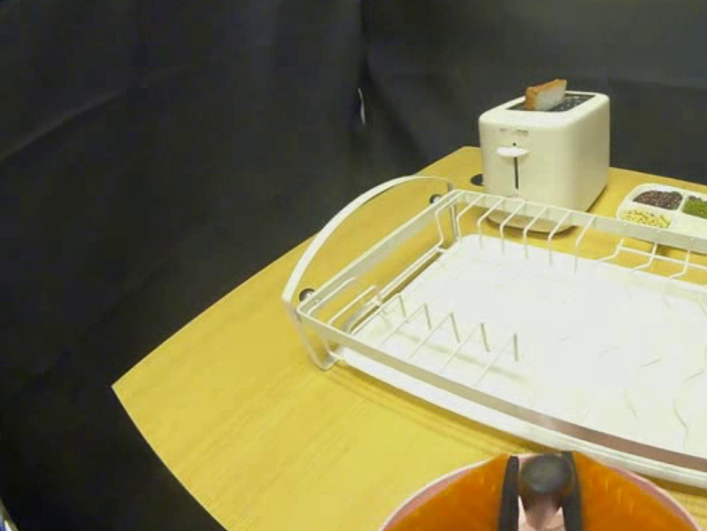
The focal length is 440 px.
From where the picture was taken, the spot at (374, 22) is about 85.1cm away.
From where the picture was taken, the spot at (592, 11) is about 54.7cm away.
From where the picture was taken, the spot at (591, 42) is about 57.9cm away.
From where the picture was taken, the spot at (298, 50) is about 77.8cm away.
From where the picture was taken, the spot at (207, 431) is about 35.4cm away.
From where the picture was taken, the spot at (274, 207) is about 87.8cm away.
